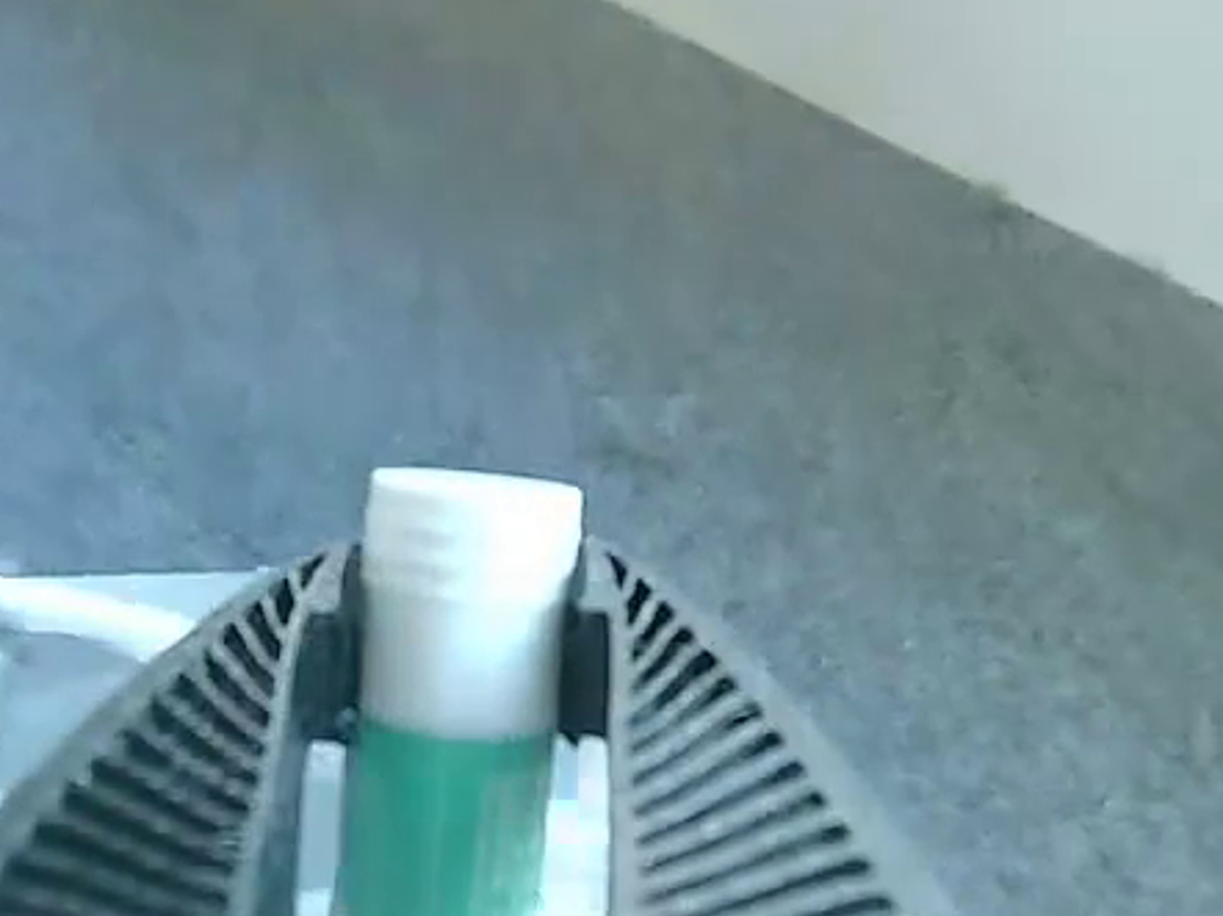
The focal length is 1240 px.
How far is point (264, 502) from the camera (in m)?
0.43
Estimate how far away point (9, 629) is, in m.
0.19
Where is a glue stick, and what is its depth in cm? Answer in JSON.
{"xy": [469, 554], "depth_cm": 11.6}
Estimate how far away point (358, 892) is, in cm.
11.9
